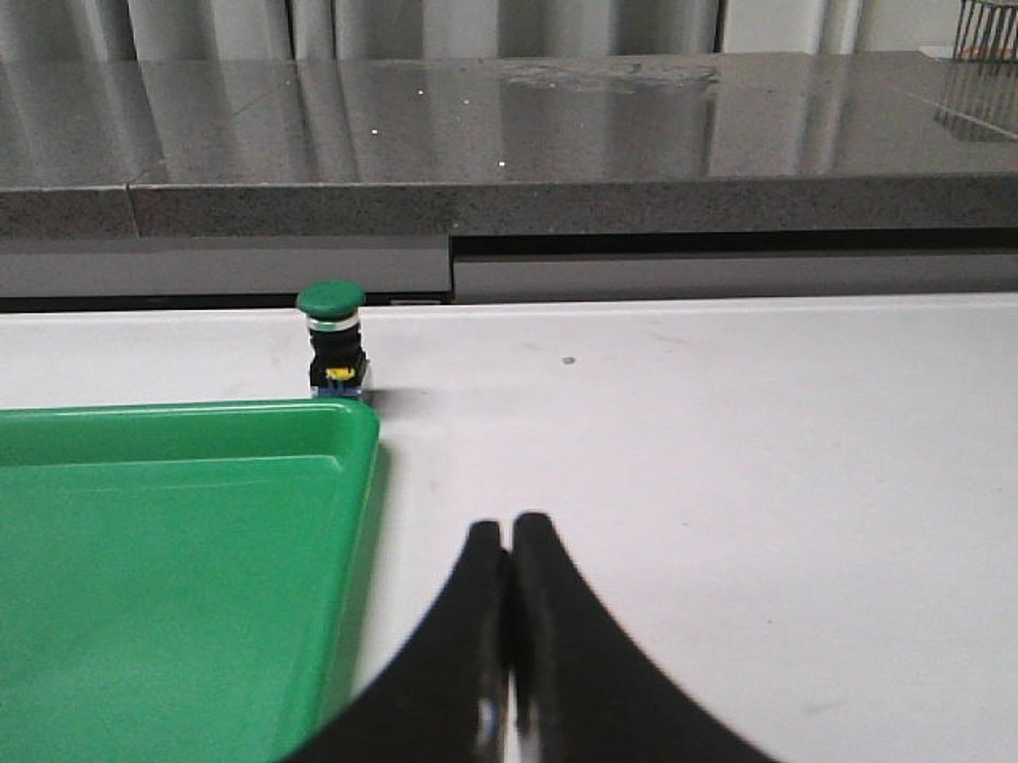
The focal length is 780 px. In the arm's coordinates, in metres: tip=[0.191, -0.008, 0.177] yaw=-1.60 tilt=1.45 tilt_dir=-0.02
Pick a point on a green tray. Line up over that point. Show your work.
Green tray: at (178, 539)
Going straight down, the gripper lands: below the picture
Gap right in the picture ~ -0.163 m
Gap up in the picture ~ 0.202 m
Picture right, in the arm's axes = (cos(yaw), sin(yaw)) = (cos(-1.60), sin(-1.60)) = (-0.029, -1.000)
Picture up, in the arm's axes = (-sin(yaw), cos(yaw)) = (1.000, -0.029)
Move = gap right * picture right + gap up * picture up = -0.163 * (-0.029, -1.000) + 0.202 * (1.000, -0.029) = (0.207, 0.157) m
Target = tip + move = (0.191, -0.008) + (0.207, 0.157) = (0.398, 0.149) m
Length of the move = sqrt(0.207**2 + 0.157**2) = 0.260 m
Lined up before moving (within 0.02 m)? 0.260 >= 0.02, so no
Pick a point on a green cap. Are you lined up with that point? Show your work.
Green cap: at (326, 301)
Going straight down, the gripper lands: below the picture
Gap right in the picture ~ -0.105 m
Gap up in the picture ~ 0.308 m
Picture right, in the arm's axes = (cos(yaw), sin(yaw)) = (cos(-1.60), sin(-1.60)) = (-0.029, -1.000)
Picture up, in the arm's axes = (-sin(yaw), cos(yaw)) = (1.000, -0.029)
Move = gap right * picture right + gap up * picture up = -0.105 * (-0.029, -1.000) + 0.308 * (1.000, -0.029) = (0.311, 0.096) m
Target = tip + move = (0.191, -0.008) + (0.311, 0.096) = (0.502, 0.088) m
Length of the move = sqrt(0.311**2 + 0.096**2) = 0.325 m
Lined up (within 0.02 m)? 0.325 >= 0.02, so no
